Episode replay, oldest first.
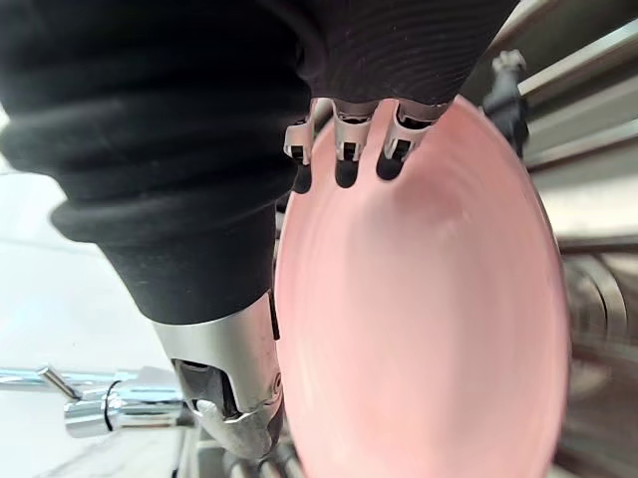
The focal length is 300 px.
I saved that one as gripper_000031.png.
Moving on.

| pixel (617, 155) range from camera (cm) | 8.7 |
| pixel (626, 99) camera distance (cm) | 8.6 |
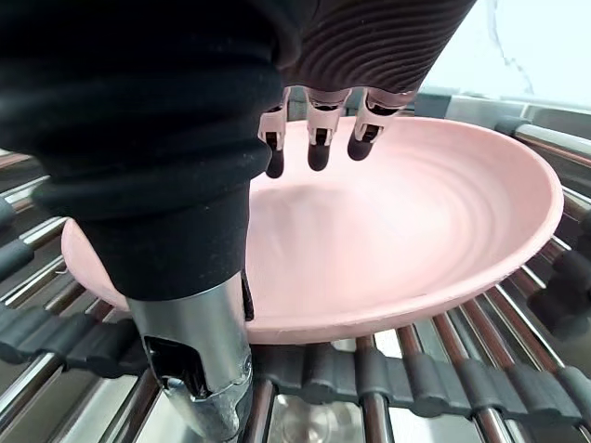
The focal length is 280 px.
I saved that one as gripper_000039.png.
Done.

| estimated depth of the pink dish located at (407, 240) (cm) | 14.9 |
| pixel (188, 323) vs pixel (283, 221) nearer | pixel (188, 323) |
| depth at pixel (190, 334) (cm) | 6.0 |
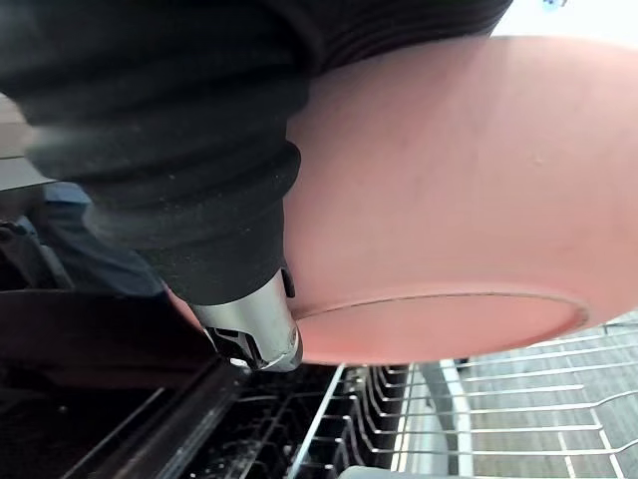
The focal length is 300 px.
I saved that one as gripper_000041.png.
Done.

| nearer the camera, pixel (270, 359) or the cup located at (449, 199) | cup located at (449, 199) |
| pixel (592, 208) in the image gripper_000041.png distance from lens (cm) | 8.2 |
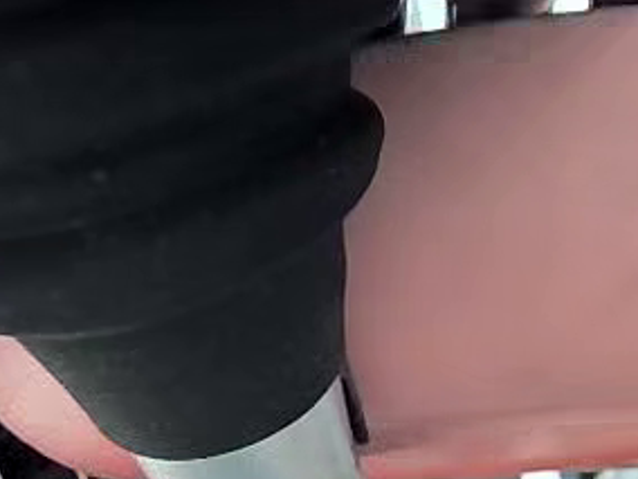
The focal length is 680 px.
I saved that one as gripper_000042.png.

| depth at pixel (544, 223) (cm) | 8.4 |
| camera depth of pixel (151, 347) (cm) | 7.2 |
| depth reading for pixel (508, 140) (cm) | 8.3 |
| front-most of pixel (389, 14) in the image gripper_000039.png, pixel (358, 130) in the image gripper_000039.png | pixel (389, 14) in the image gripper_000039.png |
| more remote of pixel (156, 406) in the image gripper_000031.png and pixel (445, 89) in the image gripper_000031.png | pixel (156, 406) in the image gripper_000031.png |
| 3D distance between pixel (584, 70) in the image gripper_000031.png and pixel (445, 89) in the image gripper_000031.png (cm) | 5.2 |
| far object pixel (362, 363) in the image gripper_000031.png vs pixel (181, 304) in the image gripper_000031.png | pixel (362, 363) in the image gripper_000031.png |
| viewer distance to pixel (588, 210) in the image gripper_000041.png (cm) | 8.2 |
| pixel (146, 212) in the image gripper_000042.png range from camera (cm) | 5.9 |
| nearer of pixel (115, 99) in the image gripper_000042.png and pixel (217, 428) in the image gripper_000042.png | pixel (115, 99) in the image gripper_000042.png |
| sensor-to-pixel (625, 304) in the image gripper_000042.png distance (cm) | 8.9 |
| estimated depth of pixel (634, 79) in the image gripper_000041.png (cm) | 6.9 |
